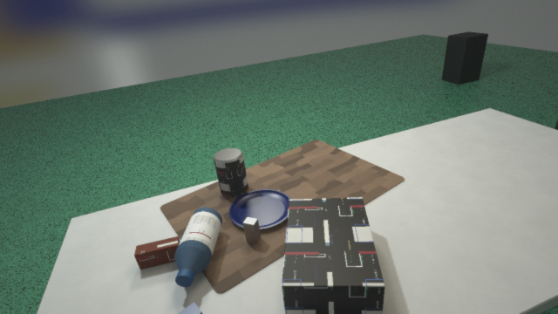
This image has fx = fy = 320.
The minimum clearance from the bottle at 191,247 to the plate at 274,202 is 2.7 centimetres.
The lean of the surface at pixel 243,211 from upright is 89°.
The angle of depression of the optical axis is 28°.
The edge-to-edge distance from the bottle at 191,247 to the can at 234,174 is 11.8 centimetres.
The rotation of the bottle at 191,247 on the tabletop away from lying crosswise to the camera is 87°.
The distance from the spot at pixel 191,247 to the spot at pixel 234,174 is 24.2 centimetres.
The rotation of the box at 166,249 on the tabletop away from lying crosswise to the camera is 14°.
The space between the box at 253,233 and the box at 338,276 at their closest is 6.4 centimetres.
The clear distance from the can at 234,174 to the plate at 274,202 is 0.9 centimetres.
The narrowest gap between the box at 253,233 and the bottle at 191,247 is 5.4 centimetres.
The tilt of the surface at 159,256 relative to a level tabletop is 90°.
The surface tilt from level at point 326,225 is 0°.
